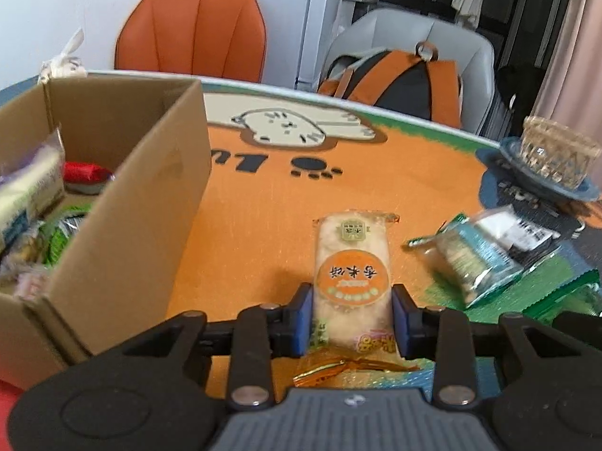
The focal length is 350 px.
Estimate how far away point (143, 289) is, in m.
0.14
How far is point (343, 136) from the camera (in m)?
0.44
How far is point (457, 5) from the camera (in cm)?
213.5
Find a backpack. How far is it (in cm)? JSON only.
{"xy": [416, 84], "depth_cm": 79.5}
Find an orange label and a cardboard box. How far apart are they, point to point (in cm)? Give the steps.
Orange label: pixel (353, 276), depth ≈ 14.9 cm
Cardboard box: pixel (145, 193), depth ≈ 14.2 cm
Difference in the image plane ≈ 10.2 cm
Depth difference = 14.9 − 14.2 = 0.7 cm
Distance = √(difference in the image plane² + depth difference²) = √(10.2² + 0.7²) = 10.2 cm
